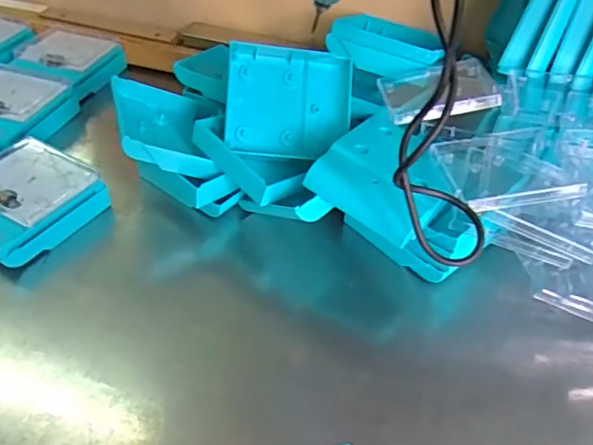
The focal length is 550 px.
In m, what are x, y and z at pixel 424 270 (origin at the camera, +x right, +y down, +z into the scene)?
(0.108, 0.040, 0.468)

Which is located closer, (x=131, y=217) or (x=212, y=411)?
(x=212, y=411)

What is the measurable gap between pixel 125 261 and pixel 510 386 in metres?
0.34

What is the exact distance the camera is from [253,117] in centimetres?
51.4

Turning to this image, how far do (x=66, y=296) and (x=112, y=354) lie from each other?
7.8 centimetres

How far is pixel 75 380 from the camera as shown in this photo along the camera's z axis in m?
0.40

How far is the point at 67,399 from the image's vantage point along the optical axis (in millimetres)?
384

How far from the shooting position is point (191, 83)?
0.59 metres

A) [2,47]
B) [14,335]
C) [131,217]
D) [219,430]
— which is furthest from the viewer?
[2,47]

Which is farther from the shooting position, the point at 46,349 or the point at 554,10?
the point at 554,10

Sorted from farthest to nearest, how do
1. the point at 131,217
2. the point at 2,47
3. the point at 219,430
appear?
the point at 2,47 > the point at 131,217 > the point at 219,430

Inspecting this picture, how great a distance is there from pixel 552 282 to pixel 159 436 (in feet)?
1.05

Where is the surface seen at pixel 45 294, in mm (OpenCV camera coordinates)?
(-207, 60, 455)

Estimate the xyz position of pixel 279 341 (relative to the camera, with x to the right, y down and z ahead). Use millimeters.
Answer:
(-14, 95, 441)

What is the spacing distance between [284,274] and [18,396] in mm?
231

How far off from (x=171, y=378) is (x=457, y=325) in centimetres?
23.7

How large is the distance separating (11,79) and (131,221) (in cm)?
25.2

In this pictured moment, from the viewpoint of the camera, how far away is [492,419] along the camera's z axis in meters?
0.39

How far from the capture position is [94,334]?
426 mm

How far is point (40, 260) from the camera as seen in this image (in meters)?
0.48

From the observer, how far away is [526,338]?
1.471 feet

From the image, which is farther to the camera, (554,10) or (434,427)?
(554,10)

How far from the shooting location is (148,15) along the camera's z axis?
2.488ft
